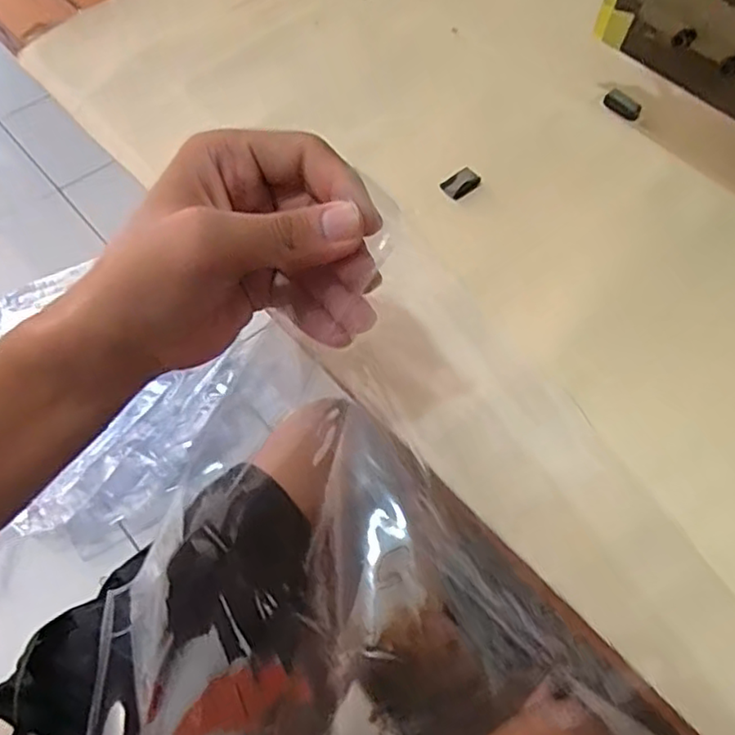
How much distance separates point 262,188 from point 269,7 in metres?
0.289

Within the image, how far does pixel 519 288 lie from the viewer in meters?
0.345

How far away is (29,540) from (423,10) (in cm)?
103.0

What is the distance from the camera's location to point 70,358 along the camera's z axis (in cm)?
24.7

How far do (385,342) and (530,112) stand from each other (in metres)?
0.219

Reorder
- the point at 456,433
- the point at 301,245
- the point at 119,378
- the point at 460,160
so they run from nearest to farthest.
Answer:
1. the point at 301,245
2. the point at 119,378
3. the point at 456,433
4. the point at 460,160

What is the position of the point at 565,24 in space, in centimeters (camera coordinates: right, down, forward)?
(14.5, -25.1, 47.7)

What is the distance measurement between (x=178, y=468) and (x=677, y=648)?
992mm

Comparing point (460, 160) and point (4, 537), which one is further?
point (4, 537)

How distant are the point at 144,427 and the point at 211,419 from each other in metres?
0.116

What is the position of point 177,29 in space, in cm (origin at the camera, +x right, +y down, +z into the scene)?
(-13.0, -23.1, 44.3)

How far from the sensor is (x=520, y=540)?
0.908 ft

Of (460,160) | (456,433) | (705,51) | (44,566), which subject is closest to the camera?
(456,433)

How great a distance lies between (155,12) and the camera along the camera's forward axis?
0.452m

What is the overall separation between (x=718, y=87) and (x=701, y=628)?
0.277 meters

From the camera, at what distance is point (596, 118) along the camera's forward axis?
425 mm

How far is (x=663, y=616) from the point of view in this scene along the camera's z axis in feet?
0.846

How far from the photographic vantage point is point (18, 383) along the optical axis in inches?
10.28

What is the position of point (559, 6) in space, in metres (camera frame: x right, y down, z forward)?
(0.143, -0.269, 0.486)

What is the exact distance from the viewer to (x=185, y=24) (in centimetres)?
44.6

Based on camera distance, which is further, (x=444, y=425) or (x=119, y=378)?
(x=444, y=425)

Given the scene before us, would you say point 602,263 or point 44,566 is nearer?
point 602,263

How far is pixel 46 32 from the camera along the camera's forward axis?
458 millimetres
